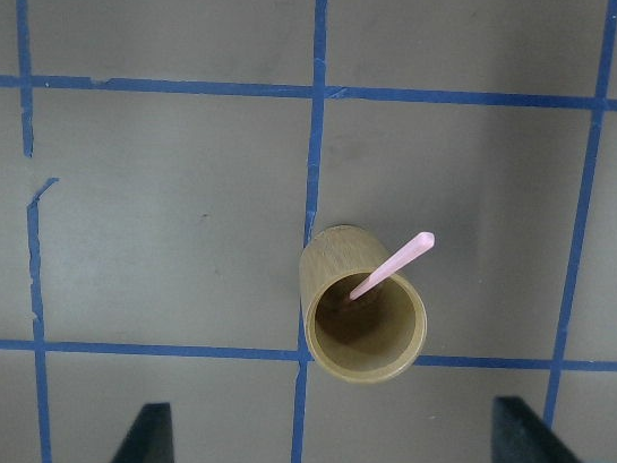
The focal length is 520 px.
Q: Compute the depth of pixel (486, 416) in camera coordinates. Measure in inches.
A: 20 inches
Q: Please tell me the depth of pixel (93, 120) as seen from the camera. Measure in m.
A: 0.43 metres
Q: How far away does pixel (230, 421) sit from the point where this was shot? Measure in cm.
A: 50 centimetres
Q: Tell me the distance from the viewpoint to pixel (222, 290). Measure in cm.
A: 47 centimetres
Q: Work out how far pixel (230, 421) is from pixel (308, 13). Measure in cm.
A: 38 centimetres
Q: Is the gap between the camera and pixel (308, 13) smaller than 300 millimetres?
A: No
